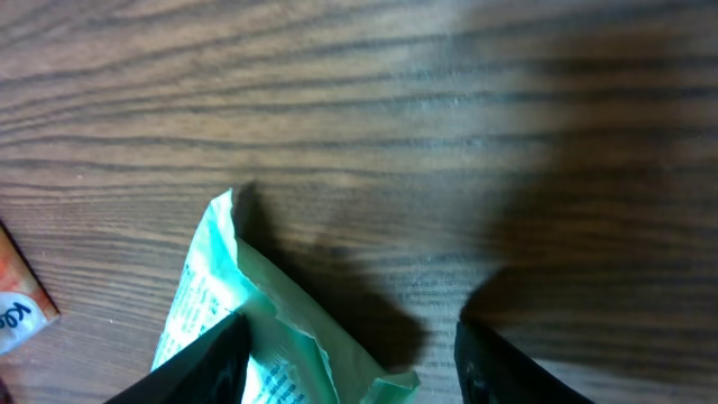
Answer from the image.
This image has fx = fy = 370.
Robot, is the small red packet at <28, 312> under 100 mm from your finger tips? Yes or no? -> No
What planar move lines the claw up with the green packet at <312, 366>, no forward motion? [millimeters] Answer in a sentence. -> Move the gripper 11 mm to the left and 7 mm down.
